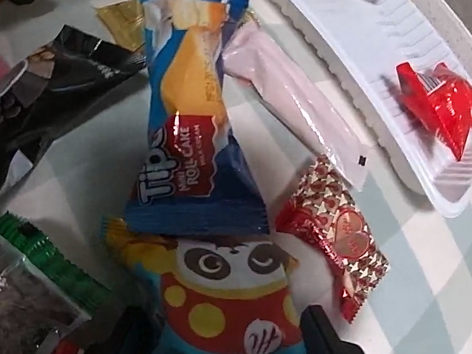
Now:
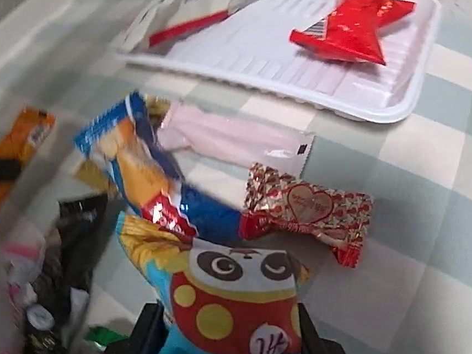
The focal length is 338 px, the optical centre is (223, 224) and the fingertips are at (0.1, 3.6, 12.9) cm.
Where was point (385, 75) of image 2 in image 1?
[436, 161]
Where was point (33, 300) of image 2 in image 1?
out of view
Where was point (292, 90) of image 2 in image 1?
[382, 108]
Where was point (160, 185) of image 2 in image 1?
[215, 108]
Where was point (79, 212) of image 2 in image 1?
[90, 56]
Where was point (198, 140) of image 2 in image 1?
[274, 82]
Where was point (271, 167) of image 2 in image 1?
[337, 171]
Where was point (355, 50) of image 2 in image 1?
[446, 128]
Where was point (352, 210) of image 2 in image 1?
[371, 266]
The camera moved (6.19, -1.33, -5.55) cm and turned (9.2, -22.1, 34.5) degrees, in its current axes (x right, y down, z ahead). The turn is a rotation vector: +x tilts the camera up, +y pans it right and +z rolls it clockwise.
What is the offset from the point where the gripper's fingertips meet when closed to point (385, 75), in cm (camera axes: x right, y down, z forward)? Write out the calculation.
Same point in image 1: (436, 161)
Lens distortion: significant, but it mostly cancels in the depth
Corrected for the turn = (436, 161) rotated by (-9.2, 22.1, -34.5) degrees = (564, 13)
Disparity in x = 564 - 385 = 179 px
Pixels from centre = 564 - 223 = 341 px
Depth = (focal length * move right - pixels from centre * move ahead) / disparity = (338 * 6.19 - 341 * (-5.55)) / 179 = (2092.22 - (-1892.55)) / 179 = 3984.77 / 179 = 22.3 cm
Right of the camera: about 12.6 cm
Down from the camera: about -11.6 cm
From the fingertips = (right, down, depth) - fingertips = (12.6, -11.6, 22.3) - (0.1, 3.6, 12.9) = (12.5, -15.2, 9.4) cm
Would the fingertips close on that exact spot? no
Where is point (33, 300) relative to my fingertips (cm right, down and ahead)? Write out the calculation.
Same point in image 1: out of view, so can't triangulate
Depth by eye: about 16.6 cm
Right of the camera: about -10.8 cm
Down from the camera: about 4.3 cm
From the fingertips = (right, down, depth) - fingertips = (-10.8, 4.3, 16.6) - (0.1, 3.6, 12.9) = (-10.9, 0.7, 3.7) cm
Would the fingertips close on that exact spot? no
